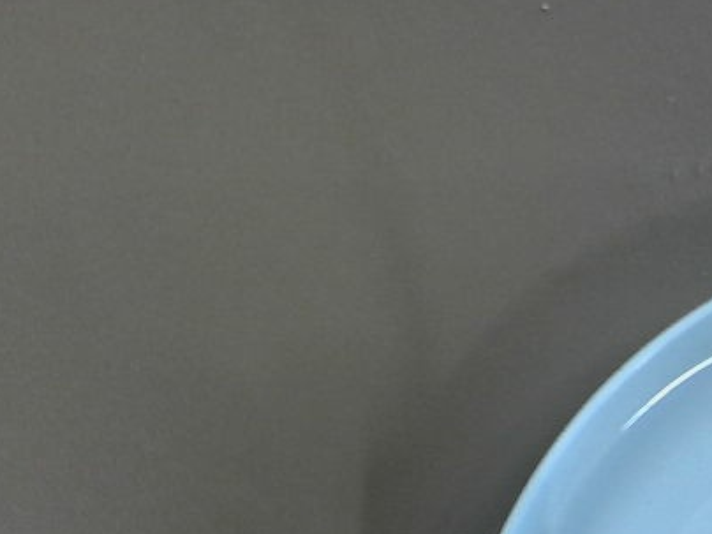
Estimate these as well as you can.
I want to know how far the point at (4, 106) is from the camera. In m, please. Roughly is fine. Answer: 0.16 m
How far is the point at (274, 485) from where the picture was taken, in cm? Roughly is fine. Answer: 16 cm
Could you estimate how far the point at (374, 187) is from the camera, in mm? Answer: 162 mm
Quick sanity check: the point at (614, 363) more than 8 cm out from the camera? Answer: Yes
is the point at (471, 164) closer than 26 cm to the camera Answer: Yes
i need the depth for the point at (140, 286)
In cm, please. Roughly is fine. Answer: 16 cm
